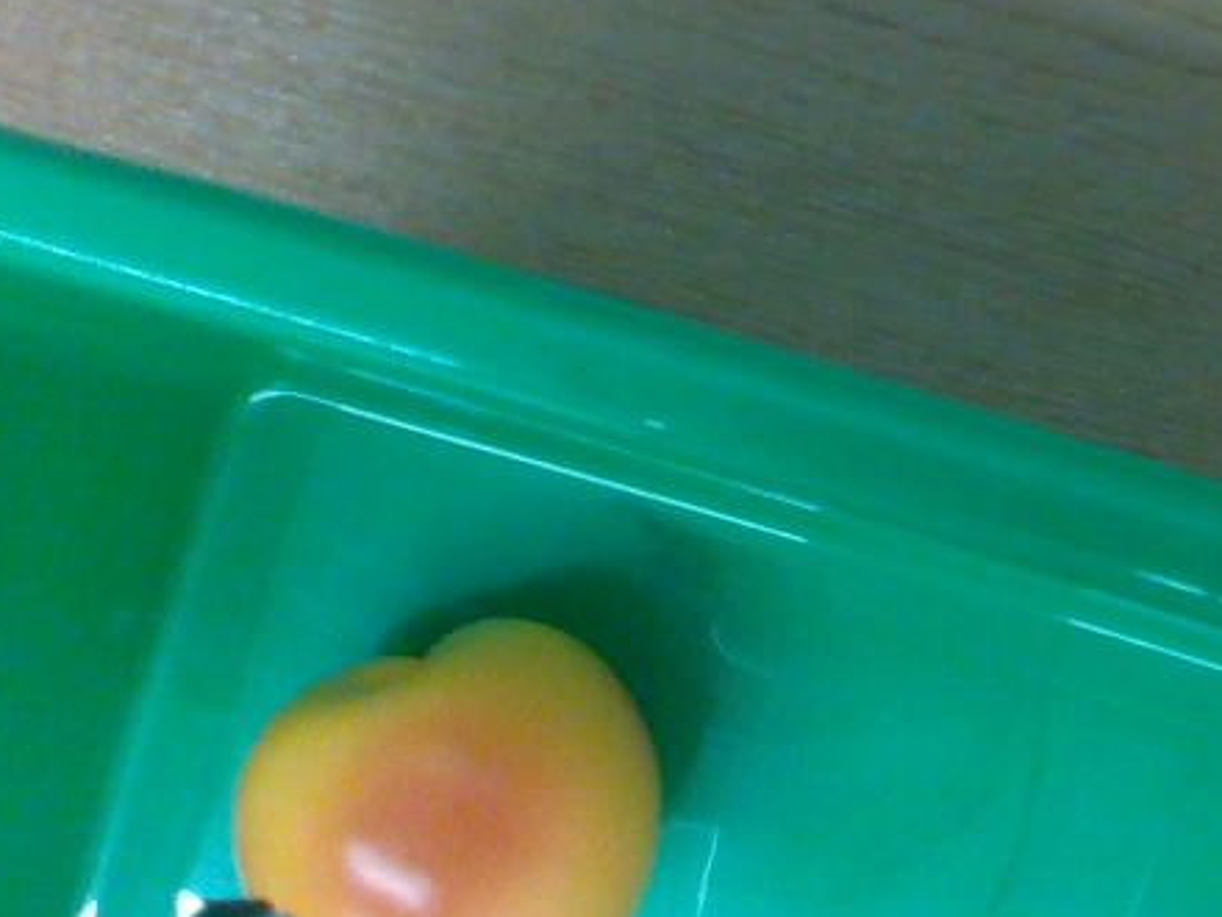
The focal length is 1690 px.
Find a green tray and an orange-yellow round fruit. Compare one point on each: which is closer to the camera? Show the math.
Green tray: pixel (998, 690), depth ≈ 29.0 cm
Orange-yellow round fruit: pixel (448, 807), depth ≈ 23.9 cm
Comparison: 23.9 < 29.0
Closer to the camera: orange-yellow round fruit
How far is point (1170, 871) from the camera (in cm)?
28.9
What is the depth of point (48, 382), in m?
0.247
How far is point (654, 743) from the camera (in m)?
0.290
